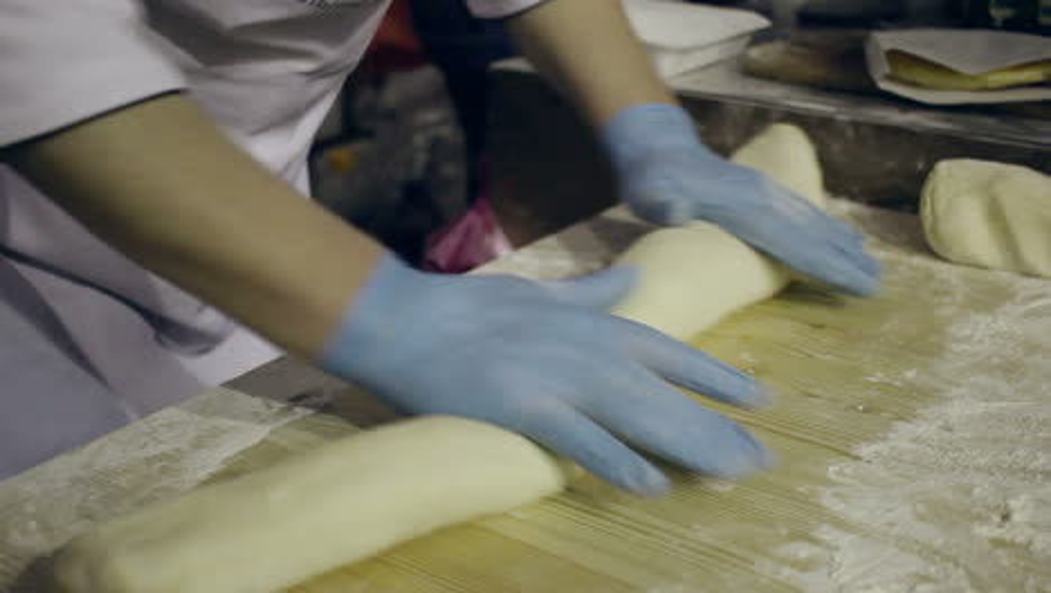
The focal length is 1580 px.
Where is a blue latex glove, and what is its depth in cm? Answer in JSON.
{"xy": [546, 371], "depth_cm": 72.0}
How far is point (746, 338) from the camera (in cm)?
85.1
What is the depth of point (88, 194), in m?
0.700
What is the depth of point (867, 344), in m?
0.830
